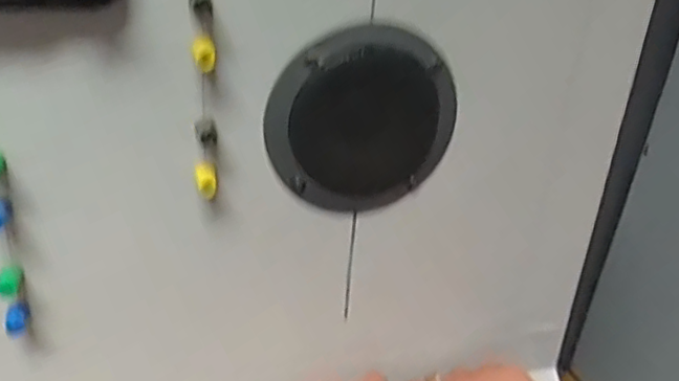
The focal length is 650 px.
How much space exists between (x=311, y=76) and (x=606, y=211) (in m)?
0.27

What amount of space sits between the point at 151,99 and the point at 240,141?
0.06 m

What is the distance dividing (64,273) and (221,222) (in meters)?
0.10

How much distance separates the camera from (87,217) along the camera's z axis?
39.5 cm

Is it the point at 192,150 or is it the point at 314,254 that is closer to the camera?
the point at 192,150

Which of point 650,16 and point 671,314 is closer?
point 650,16

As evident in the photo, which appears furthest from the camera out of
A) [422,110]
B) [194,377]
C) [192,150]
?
[194,377]

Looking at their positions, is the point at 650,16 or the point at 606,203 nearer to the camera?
the point at 650,16

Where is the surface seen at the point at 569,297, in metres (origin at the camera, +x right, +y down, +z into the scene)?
(0.196, 0.092, 0.554)

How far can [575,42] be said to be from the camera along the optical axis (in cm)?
44.5

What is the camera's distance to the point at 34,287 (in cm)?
40.3

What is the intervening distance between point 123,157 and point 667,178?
364 millimetres

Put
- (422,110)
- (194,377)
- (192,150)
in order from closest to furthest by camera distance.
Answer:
(192,150), (422,110), (194,377)

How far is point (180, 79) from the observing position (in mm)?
363

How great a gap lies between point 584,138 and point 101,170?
33.5cm

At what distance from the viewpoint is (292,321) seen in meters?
0.47

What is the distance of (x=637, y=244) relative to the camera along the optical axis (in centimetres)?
50.8

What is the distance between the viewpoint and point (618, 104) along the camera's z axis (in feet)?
1.55

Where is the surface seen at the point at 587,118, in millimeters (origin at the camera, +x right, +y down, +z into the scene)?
(180, -52, 472)

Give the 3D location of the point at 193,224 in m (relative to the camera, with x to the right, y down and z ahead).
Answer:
(-0.094, 0.022, 0.417)

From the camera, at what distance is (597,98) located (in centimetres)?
47.3

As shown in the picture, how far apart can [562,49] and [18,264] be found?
381 millimetres

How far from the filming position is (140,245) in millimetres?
416
